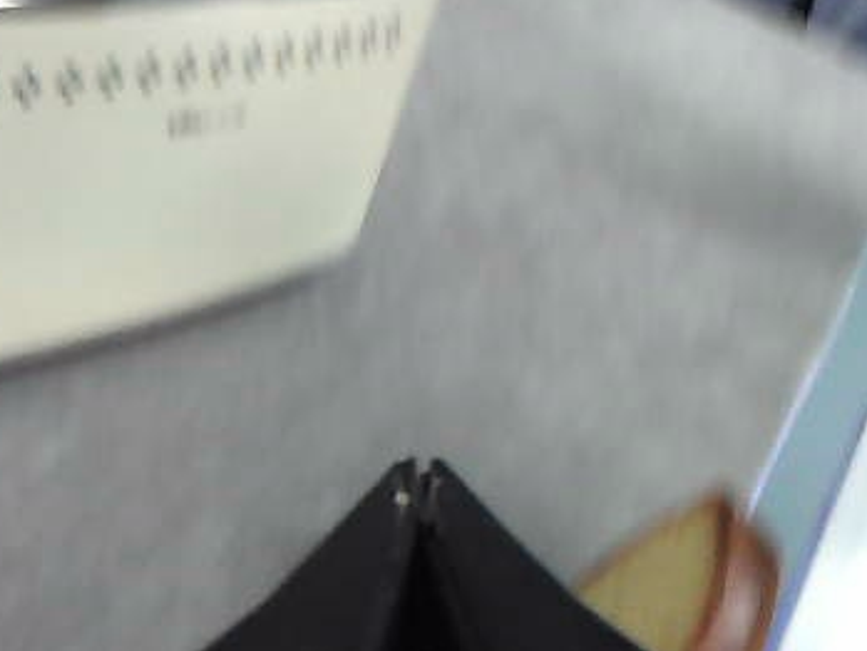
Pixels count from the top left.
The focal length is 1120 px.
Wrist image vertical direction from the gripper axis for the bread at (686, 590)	Down.
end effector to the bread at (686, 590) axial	143 millimeters.
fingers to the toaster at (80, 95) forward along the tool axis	244 millimeters.
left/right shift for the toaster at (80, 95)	106 millimeters to the left.
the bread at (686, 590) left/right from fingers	69 millimeters to the right.
